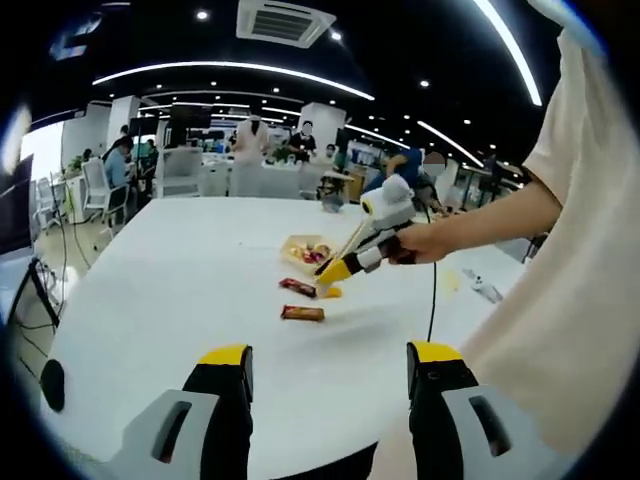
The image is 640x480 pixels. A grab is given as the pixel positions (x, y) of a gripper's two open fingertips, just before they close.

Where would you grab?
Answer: [[306, 304], [312, 327]]

